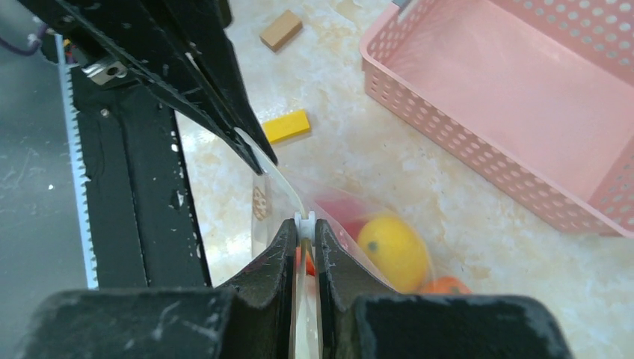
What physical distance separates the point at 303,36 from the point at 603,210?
0.37 m

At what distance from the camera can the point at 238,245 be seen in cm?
35.6

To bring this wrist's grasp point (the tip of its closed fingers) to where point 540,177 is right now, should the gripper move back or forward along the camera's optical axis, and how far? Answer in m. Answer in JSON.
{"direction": "forward", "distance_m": 0.122}

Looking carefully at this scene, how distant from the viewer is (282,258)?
0.321 feet

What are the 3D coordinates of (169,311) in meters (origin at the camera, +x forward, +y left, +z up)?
(0.033, 0.015, -0.013)

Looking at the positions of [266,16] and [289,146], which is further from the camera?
[266,16]

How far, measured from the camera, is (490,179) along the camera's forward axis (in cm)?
34.6

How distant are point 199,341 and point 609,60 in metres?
0.49

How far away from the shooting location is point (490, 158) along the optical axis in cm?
30.6

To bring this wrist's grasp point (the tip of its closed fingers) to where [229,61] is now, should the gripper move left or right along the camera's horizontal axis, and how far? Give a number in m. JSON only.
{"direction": "left", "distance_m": 0.031}

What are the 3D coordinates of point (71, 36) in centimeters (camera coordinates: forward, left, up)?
(13.3, 10.3, 6.1)

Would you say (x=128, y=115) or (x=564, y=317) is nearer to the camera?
(x=564, y=317)

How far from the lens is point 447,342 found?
0.102ft

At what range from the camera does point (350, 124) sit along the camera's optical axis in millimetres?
377

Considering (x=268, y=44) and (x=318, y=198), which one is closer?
(x=318, y=198)

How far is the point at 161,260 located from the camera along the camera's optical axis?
13.93 inches

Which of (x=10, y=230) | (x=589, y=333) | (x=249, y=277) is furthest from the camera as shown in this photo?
(x=10, y=230)

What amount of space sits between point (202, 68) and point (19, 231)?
39.4 cm

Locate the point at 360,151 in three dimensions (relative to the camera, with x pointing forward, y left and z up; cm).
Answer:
(37.0, -5.0, 3.5)

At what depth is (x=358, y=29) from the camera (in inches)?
15.83

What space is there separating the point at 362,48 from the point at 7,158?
436mm

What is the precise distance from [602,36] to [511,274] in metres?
0.27

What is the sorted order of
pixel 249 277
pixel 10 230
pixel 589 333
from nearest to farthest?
pixel 249 277, pixel 589 333, pixel 10 230

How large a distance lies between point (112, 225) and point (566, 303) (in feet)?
1.61

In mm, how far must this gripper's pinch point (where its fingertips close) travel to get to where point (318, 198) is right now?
208

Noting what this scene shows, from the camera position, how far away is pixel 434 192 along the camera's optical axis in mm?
356

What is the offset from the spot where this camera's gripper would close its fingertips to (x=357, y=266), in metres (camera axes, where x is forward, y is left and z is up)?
(-0.056, -0.016, -0.004)
